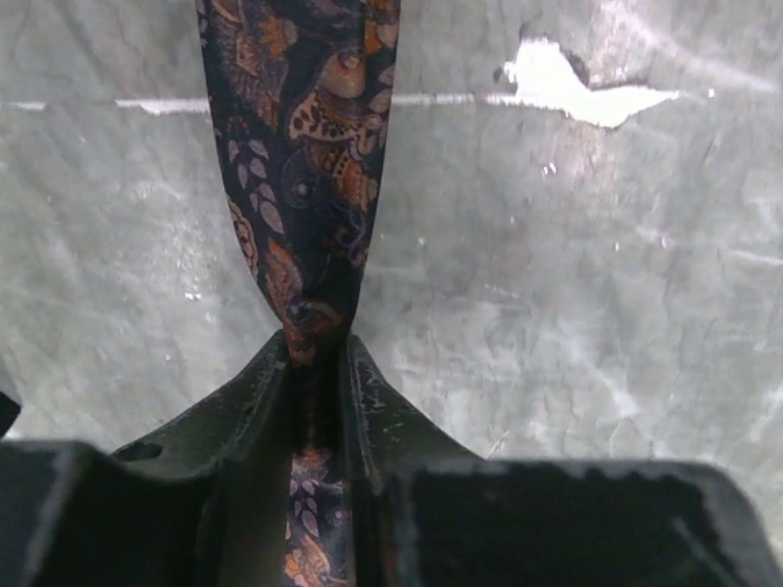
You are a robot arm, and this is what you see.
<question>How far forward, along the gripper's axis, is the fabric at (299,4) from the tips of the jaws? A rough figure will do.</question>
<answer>~2 centimeters</answer>
